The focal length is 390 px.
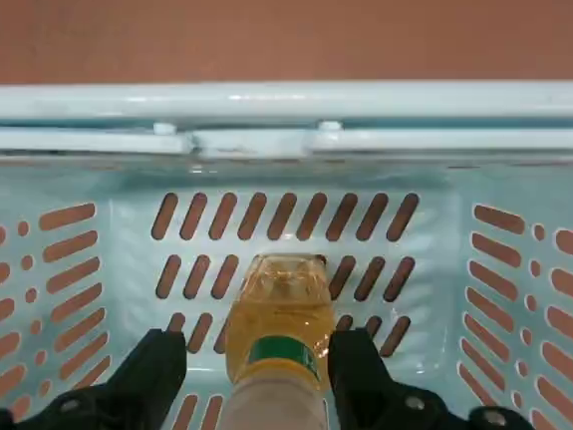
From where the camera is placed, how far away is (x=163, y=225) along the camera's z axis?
28.8 centimetres

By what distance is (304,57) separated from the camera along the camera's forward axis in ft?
0.873

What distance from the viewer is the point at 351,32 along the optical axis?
0.262 meters

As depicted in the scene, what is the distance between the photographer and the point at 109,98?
0.098 m

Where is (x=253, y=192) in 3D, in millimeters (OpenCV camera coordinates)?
(-24, -17, 282)

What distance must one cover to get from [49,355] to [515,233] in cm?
28.0

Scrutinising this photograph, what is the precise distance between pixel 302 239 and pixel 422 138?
194 millimetres

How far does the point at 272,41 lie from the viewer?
0.265m

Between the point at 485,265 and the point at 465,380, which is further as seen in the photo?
the point at 465,380

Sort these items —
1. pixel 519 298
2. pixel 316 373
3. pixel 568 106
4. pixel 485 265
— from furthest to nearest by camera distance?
pixel 485 265 → pixel 519 298 → pixel 316 373 → pixel 568 106

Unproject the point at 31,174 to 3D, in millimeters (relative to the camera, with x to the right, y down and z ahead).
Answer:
(-134, -22, 201)

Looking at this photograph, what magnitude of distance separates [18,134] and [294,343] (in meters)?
0.132

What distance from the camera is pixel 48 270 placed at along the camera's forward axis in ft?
0.735

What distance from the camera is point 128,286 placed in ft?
0.975

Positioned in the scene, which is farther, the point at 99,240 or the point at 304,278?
the point at 99,240

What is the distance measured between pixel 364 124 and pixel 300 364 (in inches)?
4.24

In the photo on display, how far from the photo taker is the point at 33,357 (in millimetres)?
215
